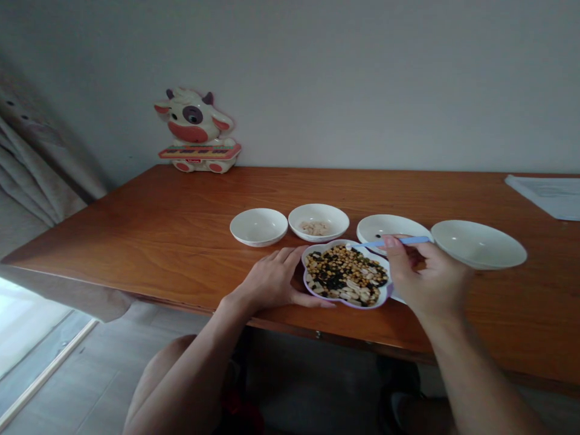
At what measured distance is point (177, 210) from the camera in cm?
51.1

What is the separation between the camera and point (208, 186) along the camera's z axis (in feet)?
2.029

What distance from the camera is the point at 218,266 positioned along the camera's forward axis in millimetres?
364

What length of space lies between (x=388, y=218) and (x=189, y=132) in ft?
2.137

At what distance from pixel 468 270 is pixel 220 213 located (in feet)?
1.557

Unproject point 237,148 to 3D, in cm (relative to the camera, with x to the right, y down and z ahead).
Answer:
(-18.1, -31.1, 62.3)

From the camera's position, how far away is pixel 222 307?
0.264 meters

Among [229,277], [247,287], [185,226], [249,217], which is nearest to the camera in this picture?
[247,287]

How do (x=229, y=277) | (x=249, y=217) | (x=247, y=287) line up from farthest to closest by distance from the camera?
(x=249, y=217) > (x=229, y=277) > (x=247, y=287)

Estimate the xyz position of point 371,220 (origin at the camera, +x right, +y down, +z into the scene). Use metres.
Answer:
(0.154, 0.007, 0.381)

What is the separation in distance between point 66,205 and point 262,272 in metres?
0.654

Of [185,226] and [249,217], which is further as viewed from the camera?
[185,226]

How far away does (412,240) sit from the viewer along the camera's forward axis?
10.02 inches

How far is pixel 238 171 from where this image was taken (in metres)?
0.687

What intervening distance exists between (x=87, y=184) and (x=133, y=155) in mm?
285

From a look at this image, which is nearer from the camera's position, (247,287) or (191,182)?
(247,287)

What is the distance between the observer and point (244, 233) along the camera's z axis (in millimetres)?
380

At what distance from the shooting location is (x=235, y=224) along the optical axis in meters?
0.379

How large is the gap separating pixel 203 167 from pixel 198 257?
18.62 inches

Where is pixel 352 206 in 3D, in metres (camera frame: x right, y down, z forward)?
(0.159, -0.038, 0.507)

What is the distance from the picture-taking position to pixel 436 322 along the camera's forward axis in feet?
0.722

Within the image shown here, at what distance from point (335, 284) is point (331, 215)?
0.182 meters

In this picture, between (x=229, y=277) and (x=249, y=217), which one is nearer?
(x=229, y=277)
